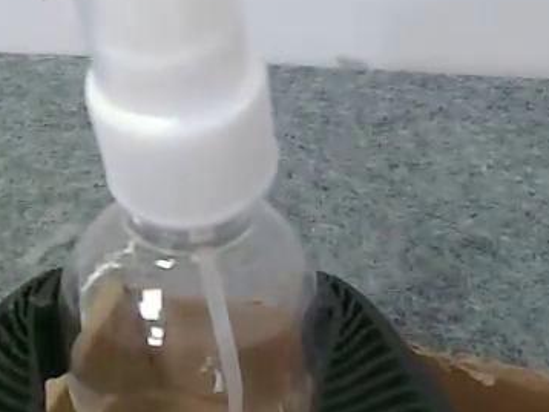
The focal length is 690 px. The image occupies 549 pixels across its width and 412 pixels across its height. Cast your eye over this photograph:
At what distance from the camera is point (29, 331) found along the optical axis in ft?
0.36

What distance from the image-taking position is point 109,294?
0.12 m

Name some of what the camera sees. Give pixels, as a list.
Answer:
- bottle [174,288]

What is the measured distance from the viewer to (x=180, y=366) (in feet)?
0.39

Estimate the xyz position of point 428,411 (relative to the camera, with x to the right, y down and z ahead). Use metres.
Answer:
(0.020, 0.027, 0.097)

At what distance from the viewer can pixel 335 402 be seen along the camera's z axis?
10.1 cm

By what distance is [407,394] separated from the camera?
0.10 meters

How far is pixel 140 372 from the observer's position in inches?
4.68

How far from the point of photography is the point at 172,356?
0.389ft

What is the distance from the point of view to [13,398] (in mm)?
96

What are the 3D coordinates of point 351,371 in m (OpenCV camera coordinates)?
(0.011, 0.025, 0.107)
